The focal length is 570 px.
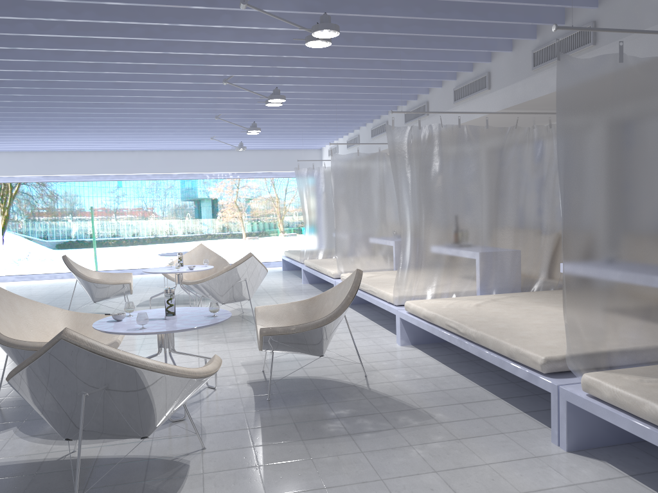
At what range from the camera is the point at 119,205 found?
42.0ft

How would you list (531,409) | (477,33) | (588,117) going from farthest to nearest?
(477,33), (531,409), (588,117)

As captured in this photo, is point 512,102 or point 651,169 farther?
point 512,102

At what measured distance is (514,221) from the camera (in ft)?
16.6

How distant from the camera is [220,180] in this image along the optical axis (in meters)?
13.3

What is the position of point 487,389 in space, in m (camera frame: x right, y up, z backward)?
(1.01, -0.91, -3.62)

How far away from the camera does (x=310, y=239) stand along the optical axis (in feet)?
29.9

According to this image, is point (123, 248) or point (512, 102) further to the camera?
point (123, 248)

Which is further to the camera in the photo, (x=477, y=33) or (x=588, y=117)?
(x=477, y=33)

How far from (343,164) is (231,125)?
2.32m

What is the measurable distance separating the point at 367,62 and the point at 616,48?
2.22 metres

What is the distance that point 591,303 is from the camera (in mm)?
2744

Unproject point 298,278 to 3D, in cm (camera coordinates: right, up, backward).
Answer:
(-53, -56, -984)

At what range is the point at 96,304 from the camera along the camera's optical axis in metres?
7.68

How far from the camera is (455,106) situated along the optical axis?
5.88 meters

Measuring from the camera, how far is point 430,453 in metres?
2.70

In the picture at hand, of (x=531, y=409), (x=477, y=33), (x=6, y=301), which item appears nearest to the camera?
(x=531, y=409)

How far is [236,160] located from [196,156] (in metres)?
0.79

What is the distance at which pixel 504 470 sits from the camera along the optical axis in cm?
251

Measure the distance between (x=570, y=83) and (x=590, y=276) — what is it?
914mm

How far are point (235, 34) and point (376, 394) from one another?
2.80 m

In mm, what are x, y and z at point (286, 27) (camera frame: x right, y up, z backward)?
(-296, 1545, -4012)

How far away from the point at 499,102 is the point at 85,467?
13.9 feet
